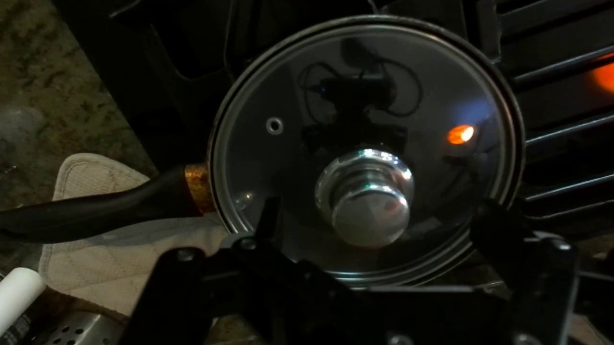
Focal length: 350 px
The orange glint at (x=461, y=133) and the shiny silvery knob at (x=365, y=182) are 74 mm apart.
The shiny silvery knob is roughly 58 mm across.
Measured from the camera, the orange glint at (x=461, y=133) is 217 mm away.
